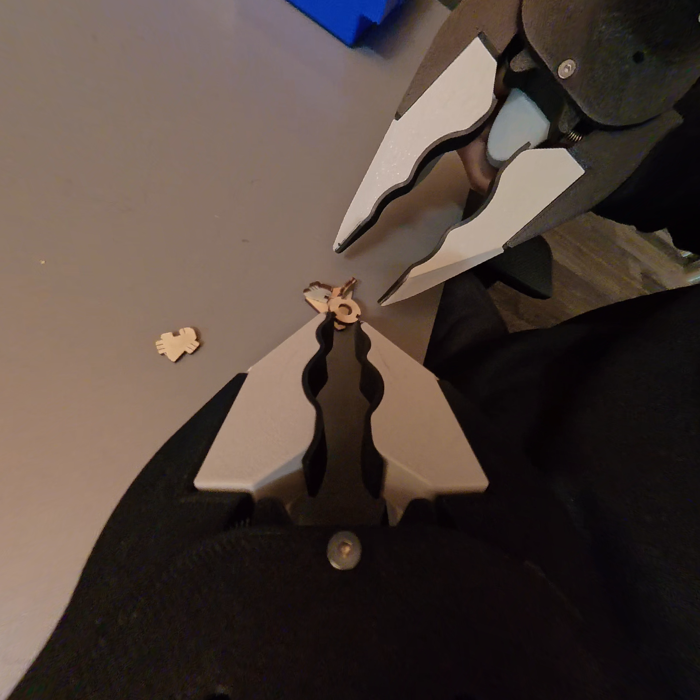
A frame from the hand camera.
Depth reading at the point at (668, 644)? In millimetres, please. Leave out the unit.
108
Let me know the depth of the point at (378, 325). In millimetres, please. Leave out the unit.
182
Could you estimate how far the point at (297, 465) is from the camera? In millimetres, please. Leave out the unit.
68
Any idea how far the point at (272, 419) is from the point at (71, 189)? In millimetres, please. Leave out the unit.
164
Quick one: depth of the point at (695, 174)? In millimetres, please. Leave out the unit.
185
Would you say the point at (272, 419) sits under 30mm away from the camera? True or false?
False.
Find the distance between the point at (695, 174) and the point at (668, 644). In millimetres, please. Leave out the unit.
253
